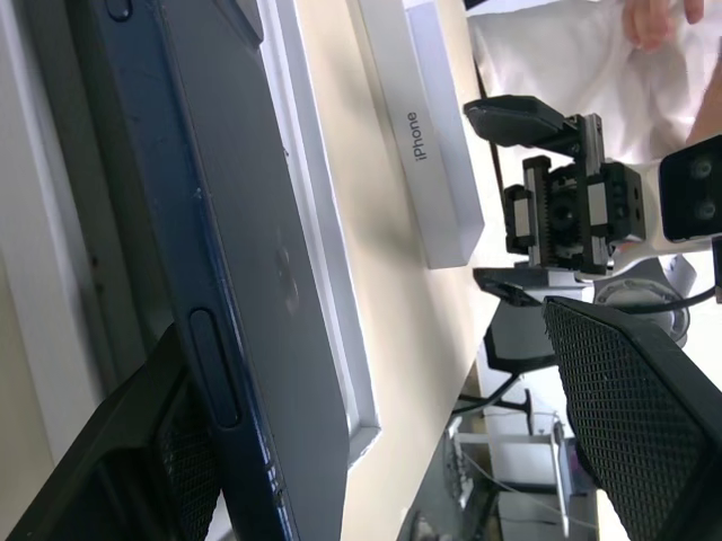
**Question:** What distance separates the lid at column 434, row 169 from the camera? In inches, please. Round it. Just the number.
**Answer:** 12

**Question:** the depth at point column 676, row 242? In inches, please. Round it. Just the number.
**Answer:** 8

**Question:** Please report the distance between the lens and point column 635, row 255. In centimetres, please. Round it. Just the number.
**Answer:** 21

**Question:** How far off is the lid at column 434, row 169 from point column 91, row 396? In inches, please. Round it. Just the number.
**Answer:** 10

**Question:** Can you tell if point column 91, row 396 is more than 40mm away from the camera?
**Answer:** yes

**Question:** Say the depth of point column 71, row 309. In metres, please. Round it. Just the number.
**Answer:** 0.09

